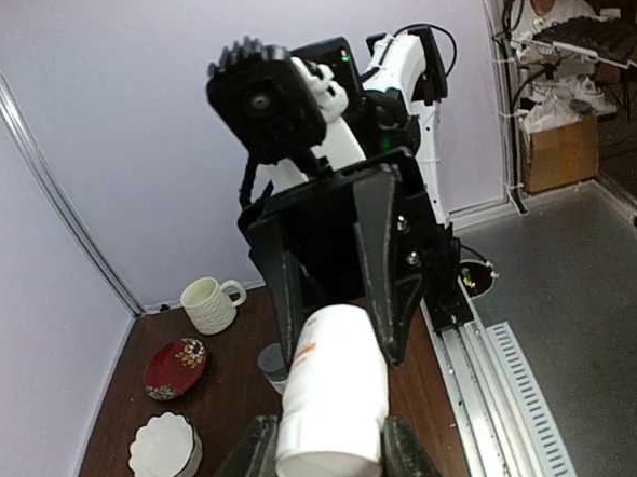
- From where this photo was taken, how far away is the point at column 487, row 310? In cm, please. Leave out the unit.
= 55.8
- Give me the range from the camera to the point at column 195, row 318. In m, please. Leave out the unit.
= 0.709
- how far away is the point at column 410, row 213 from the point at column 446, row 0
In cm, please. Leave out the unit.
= 60.5
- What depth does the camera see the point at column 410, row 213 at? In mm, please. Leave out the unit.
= 161
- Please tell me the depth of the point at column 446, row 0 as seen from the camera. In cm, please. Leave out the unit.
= 54.4
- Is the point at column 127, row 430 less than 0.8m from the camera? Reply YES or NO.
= YES
